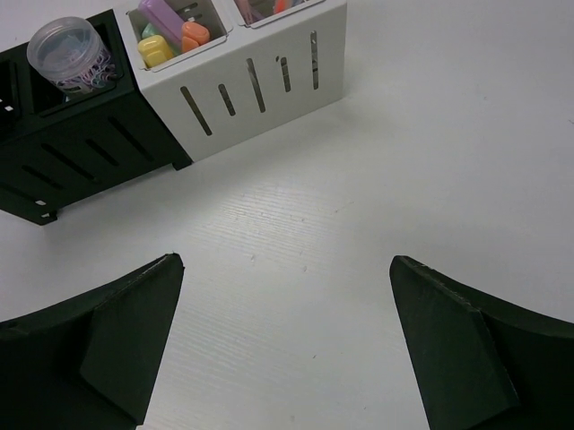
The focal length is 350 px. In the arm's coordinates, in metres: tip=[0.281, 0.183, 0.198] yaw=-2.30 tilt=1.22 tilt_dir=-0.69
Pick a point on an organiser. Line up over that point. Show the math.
Organiser: at (270, 71)
Where the gripper would land: (311, 310)
Offset right in the picture ≈ -0.027 m
Offset up in the picture ≈ 0.206 m
Picture right, in the arm's axes = (cos(yaw), sin(yaw)) = (cos(-2.30), sin(-2.30)) = (-0.666, -0.746)
Picture up, in the arm's axes = (-sin(yaw), cos(yaw)) = (0.746, -0.666)
Move = offset right * picture right + offset up * picture up = -0.027 * (-0.666, -0.746) + 0.206 * (0.746, -0.666) = (0.172, -0.117) m
Goal = tip + move = (0.281, 0.183) + (0.172, -0.117) = (0.453, 0.066) m
Distance to move = sqrt(0.172^2 + (-0.117)^2) = 0.208 m
Lined up before moving (within 0.02 m)? 0.208 >= 0.02, so no
